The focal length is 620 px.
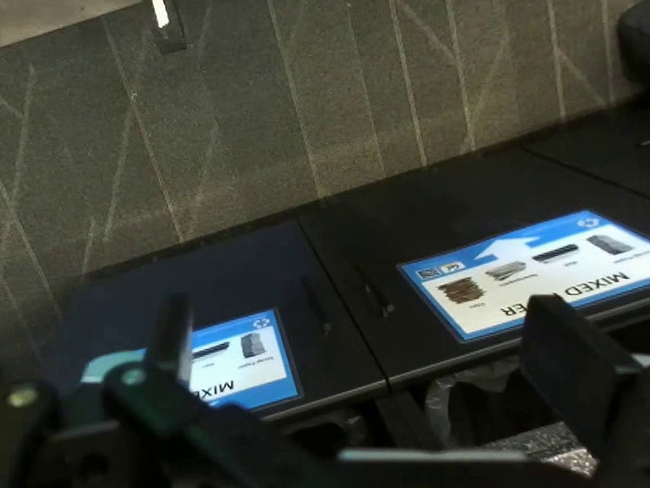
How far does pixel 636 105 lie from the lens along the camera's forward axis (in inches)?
51.43

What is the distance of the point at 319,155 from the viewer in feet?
4.168

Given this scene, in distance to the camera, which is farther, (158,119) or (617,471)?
(158,119)

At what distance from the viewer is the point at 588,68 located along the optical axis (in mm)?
1319

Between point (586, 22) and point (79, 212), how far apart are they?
107.2 centimetres

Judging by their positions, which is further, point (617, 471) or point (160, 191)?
point (160, 191)

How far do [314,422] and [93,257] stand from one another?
754 millimetres

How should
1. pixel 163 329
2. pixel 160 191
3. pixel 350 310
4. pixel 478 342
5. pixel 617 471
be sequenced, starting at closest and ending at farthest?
pixel 617 471 → pixel 163 329 → pixel 478 342 → pixel 350 310 → pixel 160 191

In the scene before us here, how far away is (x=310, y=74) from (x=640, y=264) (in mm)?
679

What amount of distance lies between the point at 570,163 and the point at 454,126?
262 millimetres

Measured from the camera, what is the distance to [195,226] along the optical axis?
4.170 feet

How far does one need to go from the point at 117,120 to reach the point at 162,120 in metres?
0.087

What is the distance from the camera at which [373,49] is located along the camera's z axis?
121.6cm

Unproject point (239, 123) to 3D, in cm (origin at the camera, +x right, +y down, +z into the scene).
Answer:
(-17.1, -23.9, 121.3)

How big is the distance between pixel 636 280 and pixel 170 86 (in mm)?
835

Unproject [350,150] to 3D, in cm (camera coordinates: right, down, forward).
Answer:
(5.0, -19.1, 127.9)

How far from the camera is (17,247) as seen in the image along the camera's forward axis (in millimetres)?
1213

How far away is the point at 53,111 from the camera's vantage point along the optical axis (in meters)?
1.133

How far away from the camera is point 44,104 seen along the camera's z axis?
44.29 inches

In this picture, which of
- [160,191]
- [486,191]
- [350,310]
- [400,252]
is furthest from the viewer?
[160,191]

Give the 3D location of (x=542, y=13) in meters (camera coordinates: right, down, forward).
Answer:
(0.414, -0.448, 1.259)

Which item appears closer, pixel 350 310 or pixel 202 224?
pixel 350 310

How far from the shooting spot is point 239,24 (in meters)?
1.147
